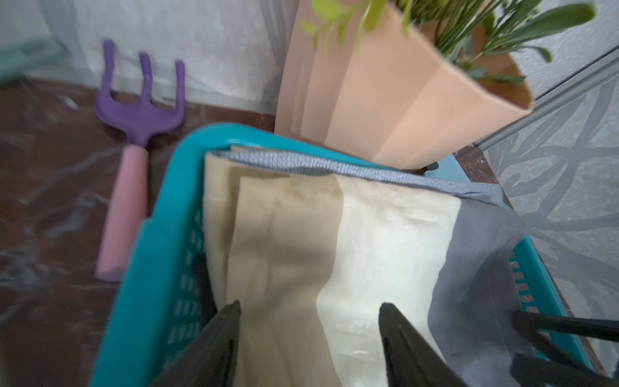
- So how far away from us is pixel (89, 176) in this picture? Give it in centimetres. Digits only.
= 18.0
- Looking at this photo, is pixel (86, 158) or pixel (168, 272) farther from where the picture was taken?
= pixel (86, 158)
- Find out if pixel (56, 124) is farther than 44 cm from the camera
= no
- What's the camera's distance to pixel (340, 117)? Give it in centimetres. Digits only.
= 16.1
- Report the depth difference of pixel (183, 13) with respect to pixel (270, 169). Give it in centimetres. Digits only.
= 7.9
- Distance between pixel (168, 272) and pixel (86, 158) please
Give it in centimetres. Digits only.
= 17.1
- Pixel (89, 176) and pixel (183, 13): distance? Give it in centimetres. Digits only.
= 16.7
